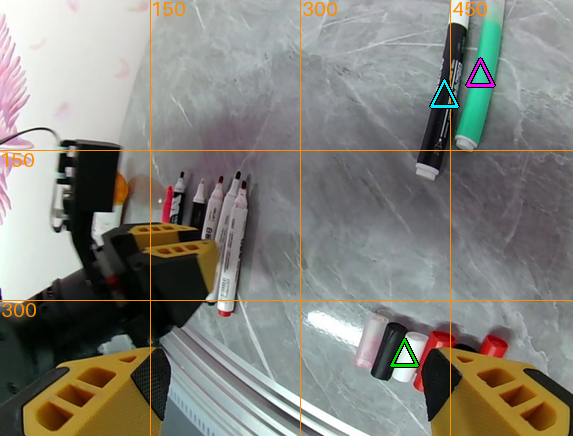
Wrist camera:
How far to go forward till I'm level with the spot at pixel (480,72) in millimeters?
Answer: I'd say 110 mm.
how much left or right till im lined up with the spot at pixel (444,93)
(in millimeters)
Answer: Close to 89 mm right.
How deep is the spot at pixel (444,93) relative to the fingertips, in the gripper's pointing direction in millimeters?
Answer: That'd be 118 mm.
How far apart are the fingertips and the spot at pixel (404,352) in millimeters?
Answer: The spot at pixel (404,352) is 107 mm away.
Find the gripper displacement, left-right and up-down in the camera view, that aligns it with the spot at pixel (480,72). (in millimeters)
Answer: It needs 112 mm right and 100 mm up.
